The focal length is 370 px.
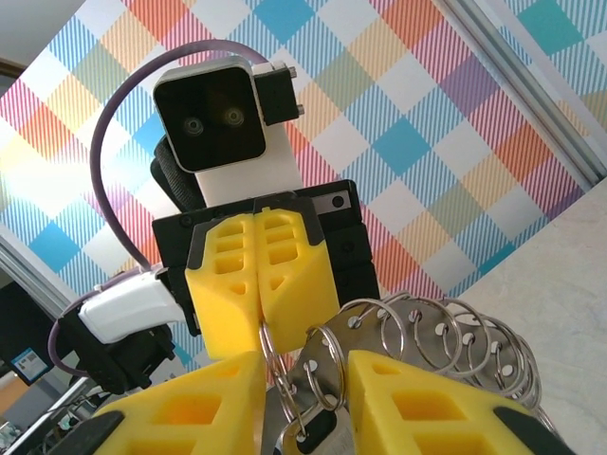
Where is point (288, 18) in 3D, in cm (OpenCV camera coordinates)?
(-2.0, -40.8, 71.8)

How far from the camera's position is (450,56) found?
2.361 feet

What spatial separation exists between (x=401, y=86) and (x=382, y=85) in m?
0.037

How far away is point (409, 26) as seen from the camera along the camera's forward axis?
28.05 inches

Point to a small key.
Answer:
(318, 431)

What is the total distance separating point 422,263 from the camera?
2.601 ft

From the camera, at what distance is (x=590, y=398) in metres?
0.403

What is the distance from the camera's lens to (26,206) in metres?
0.799

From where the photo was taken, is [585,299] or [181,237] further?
[585,299]

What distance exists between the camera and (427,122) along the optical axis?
2.436 feet

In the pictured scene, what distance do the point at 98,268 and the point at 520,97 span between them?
947 millimetres

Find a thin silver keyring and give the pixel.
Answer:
[268,352]

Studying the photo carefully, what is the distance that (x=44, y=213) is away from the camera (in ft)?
2.626

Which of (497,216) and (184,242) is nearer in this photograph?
(184,242)

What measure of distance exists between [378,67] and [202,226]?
0.682 meters

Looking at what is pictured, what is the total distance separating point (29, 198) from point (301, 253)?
88.9 cm

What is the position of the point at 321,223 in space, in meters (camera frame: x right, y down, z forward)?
(0.012, -0.003, 0.189)

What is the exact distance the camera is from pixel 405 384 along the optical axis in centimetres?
7.1

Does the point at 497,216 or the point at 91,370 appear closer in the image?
the point at 91,370
